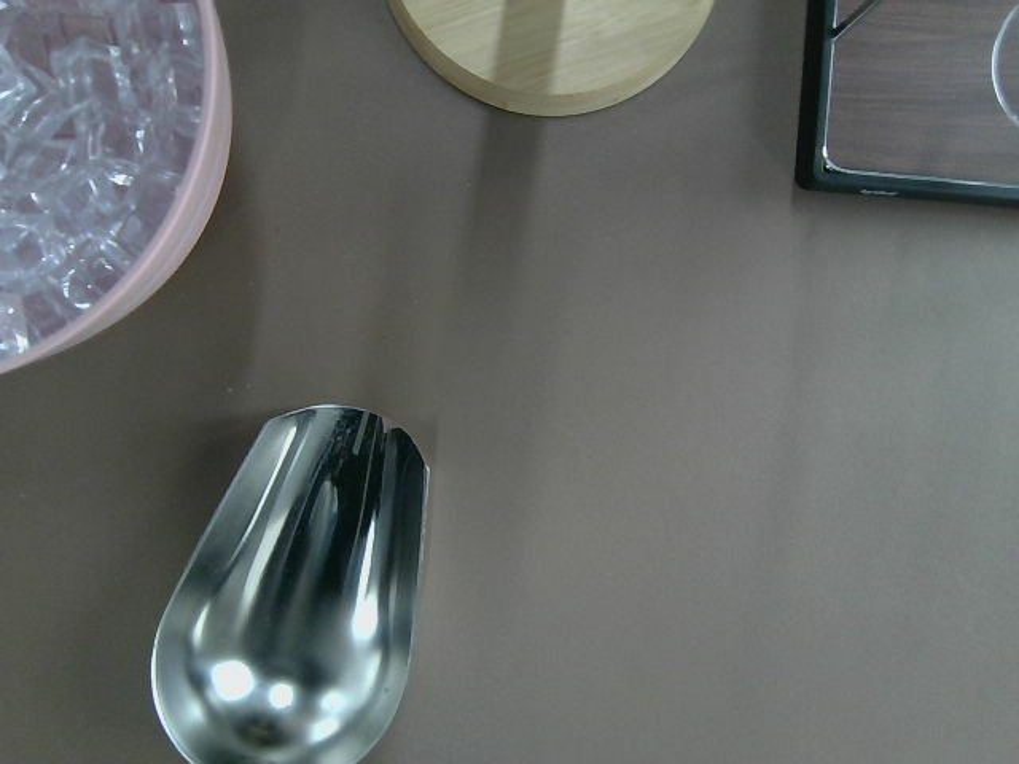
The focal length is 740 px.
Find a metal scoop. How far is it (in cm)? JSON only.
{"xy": [281, 653], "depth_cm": 29.7}
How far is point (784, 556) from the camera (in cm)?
33.0
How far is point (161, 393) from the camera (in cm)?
31.7
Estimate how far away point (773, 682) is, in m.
0.331
